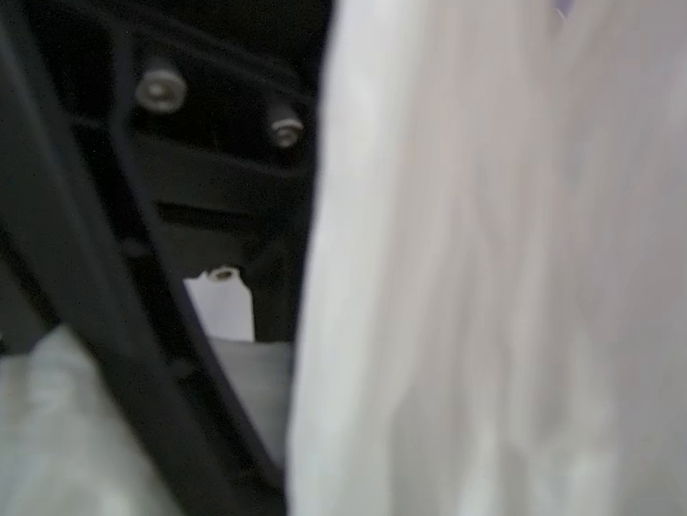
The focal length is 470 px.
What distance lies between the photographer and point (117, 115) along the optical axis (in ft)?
0.231

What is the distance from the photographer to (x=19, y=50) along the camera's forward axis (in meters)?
0.066

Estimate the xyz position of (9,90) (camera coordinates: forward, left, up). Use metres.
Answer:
(0.066, 0.038, 0.019)

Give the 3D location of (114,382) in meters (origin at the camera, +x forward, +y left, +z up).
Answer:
(0.068, 0.027, -0.015)

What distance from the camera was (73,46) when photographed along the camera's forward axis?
7.1 centimetres

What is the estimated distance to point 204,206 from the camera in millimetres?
91

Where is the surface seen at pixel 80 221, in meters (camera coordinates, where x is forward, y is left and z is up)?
(0.065, 0.030, 0.004)

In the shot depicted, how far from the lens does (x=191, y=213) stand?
0.096m

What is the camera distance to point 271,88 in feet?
0.270

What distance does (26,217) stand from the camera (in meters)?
0.071

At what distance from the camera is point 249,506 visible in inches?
2.53

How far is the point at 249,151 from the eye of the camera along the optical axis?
0.090m
